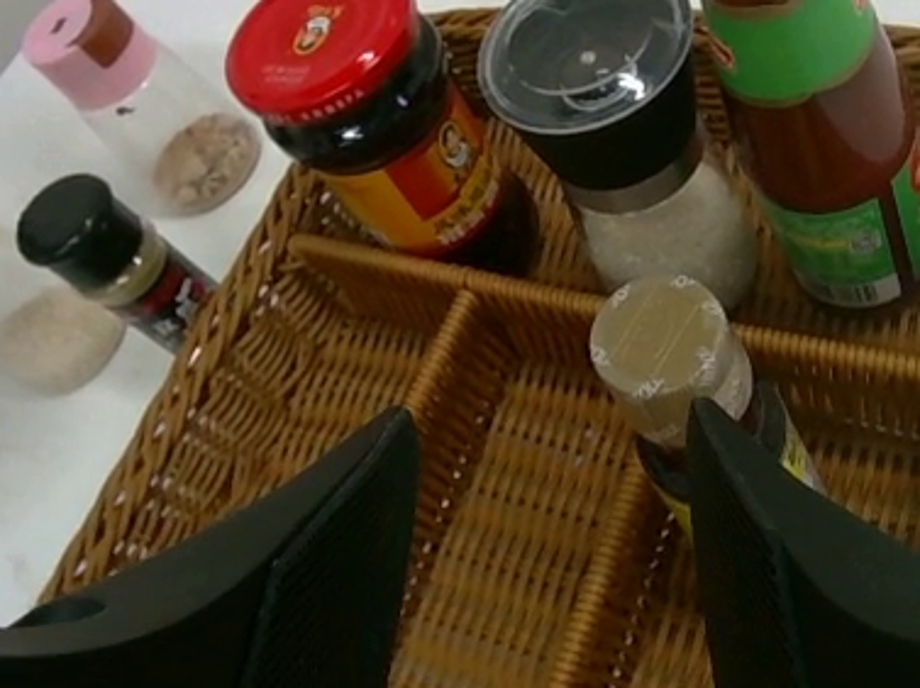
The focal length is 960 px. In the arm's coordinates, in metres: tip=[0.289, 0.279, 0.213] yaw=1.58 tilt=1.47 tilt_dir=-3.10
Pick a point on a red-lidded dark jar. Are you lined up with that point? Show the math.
Red-lidded dark jar: pixel (337, 59)
Where the gripper would land if it went straight down: (764, 685)
Error right in the image ≈ -0.086 m
Error up in the image ≈ 0.159 m
Image right, in the arm's axes = (cos(yaw), sin(yaw)) = (cos(1.58), sin(1.58)) = (-0.009, 1.000)
Image up, in the arm's axes = (-sin(yaw), cos(yaw)) = (-1.000, -0.009)
Move = error right × image right + error up × image up = -0.086 × (-0.009, 1.000) + 0.159 × (-1.000, -0.009) = (-0.158, -0.087) m
Goal = tip + move = (0.289, 0.279) + (-0.158, -0.087) = (0.131, 0.192) m
Length of the move = √((-0.158)² + (-0.087)²) = 0.180 m
Lined up (within 0.02 m)? 0.180 ≥ 0.02, so no
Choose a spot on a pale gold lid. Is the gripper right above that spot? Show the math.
Pale gold lid: pixel (667, 352)
Where the gripper would land if it went straight down: (764, 685)
Error right in the image ≈ 0.012 m, after correcting for the viewing angle (in raw pixels, the point is left of the landing spot)
Error up in the image ≈ 0.029 m
Image right, in the arm's axes = (cos(yaw), sin(yaw)) = (cos(1.58), sin(1.58)) = (-0.009, 1.000)
Image up, in the arm's axes = (-sin(yaw), cos(yaw)) = (-1.000, -0.009)
Move = error right × image right + error up × image up = 0.012 × (-0.009, 1.000) + 0.029 × (-1.000, -0.009) = (-0.029, 0.012) m
Goal = tip + move = (0.289, 0.279) + (-0.029, 0.012) = (0.260, 0.291) m
Length of the move = √((-0.029)² + 0.012²) = 0.031 m
Lined up (within 0.02 m)? 0.031 ≥ 0.02, so no
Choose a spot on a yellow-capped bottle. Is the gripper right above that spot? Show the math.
Yellow-capped bottle: pixel (813, 86)
Where the gripper would land if it went straight down: (764, 685)
Error right in the image ≈ 0.050 m
Error up in the image ≈ 0.108 m
Image right, in the arm's axes = (cos(yaw), sin(yaw)) = (cos(1.58), sin(1.58)) = (-0.009, 1.000)
Image up, in the arm's axes = (-sin(yaw), cos(yaw)) = (-1.000, -0.009)
Move = error right × image right + error up × image up = 0.050 × (-0.009, 1.000) + 0.108 × (-1.000, -0.009) = (-0.108, 0.049) m
Goal = tip + move = (0.289, 0.279) + (-0.108, 0.049) = (0.181, 0.328) m
Length of the move = √((-0.108)² + 0.049²) = 0.119 m
Lined up (within 0.02 m)? 0.119 ≥ 0.02, so no
